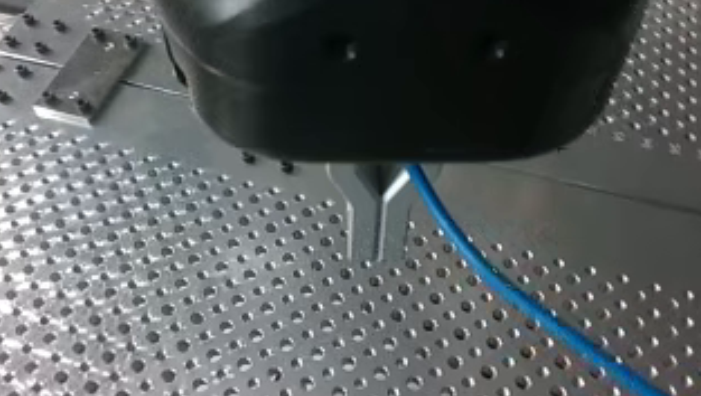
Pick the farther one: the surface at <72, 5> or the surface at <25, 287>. The surface at <72, 5>
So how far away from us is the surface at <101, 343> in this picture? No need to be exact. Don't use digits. Four hundred ten millimetres
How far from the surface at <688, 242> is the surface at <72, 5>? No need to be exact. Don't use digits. Five hundred thirty-six millimetres
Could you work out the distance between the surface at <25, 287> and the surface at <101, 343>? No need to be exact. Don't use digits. Seventy millimetres
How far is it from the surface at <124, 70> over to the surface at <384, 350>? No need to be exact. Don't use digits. Three hundred twenty millimetres
